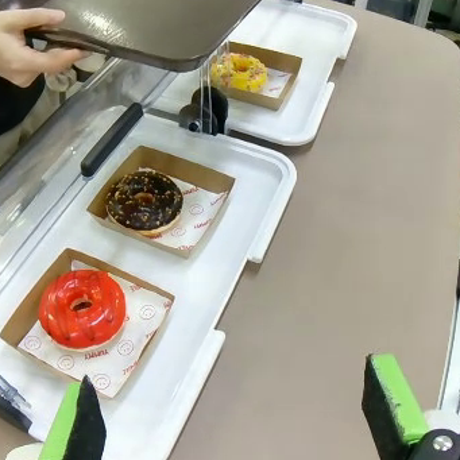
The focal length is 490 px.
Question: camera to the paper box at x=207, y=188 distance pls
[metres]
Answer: 0.627 metres.

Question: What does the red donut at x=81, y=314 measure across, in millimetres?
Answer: 89 millimetres.

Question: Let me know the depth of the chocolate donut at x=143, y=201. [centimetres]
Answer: 58.9 centimetres.

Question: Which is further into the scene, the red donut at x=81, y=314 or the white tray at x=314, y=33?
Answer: The white tray.

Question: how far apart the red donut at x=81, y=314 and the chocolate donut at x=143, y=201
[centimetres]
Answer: 16.9 centimetres.

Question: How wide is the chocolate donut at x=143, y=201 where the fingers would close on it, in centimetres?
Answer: 8.9 centimetres.

